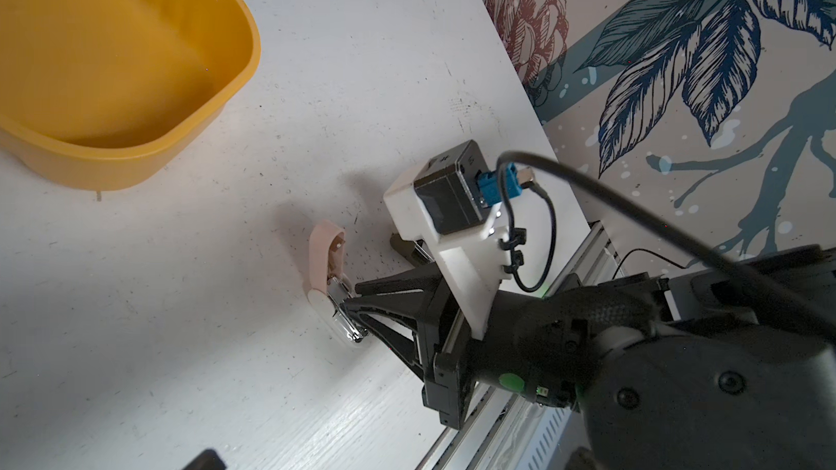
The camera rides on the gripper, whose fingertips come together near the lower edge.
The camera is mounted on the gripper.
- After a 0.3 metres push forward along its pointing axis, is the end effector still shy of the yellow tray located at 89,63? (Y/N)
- N.
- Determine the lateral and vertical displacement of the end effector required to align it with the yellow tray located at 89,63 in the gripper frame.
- Left 0.200 metres and up 0.097 metres.
